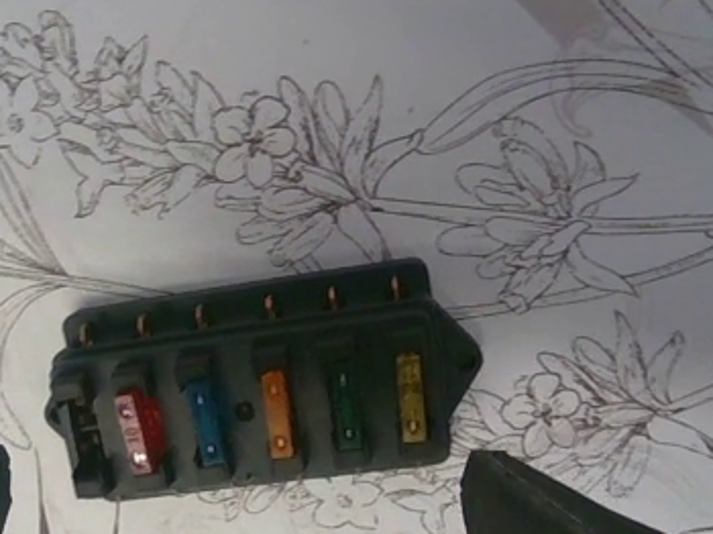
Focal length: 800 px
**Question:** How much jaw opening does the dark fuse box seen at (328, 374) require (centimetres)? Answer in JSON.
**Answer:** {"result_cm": 4.9}

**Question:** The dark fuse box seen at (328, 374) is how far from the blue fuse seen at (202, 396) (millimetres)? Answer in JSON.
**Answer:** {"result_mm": 29}

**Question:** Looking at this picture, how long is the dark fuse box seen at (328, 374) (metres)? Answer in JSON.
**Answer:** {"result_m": 0.106}

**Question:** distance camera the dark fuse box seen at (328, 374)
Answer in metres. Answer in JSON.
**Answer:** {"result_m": 0.177}

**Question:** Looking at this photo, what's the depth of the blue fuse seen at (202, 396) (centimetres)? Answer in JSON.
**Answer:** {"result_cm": 18.0}

